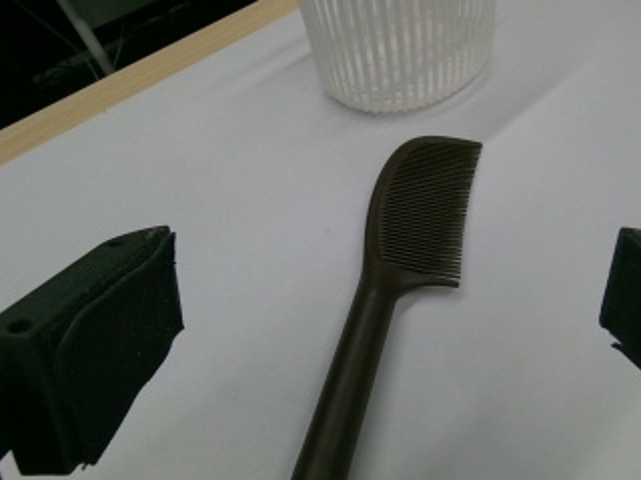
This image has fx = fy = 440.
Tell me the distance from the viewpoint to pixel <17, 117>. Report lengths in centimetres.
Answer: About 144.2 centimetres from the camera.
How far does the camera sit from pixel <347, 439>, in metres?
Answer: Roughly 0.158 metres from the viewpoint.
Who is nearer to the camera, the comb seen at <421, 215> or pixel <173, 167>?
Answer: The comb seen at <421, 215> sits closer.
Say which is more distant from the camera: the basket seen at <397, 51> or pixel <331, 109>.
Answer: Pixel <331, 109> lies farther out.
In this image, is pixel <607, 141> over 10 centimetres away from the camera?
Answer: yes
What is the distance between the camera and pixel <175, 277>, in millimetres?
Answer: Around 93 millimetres.
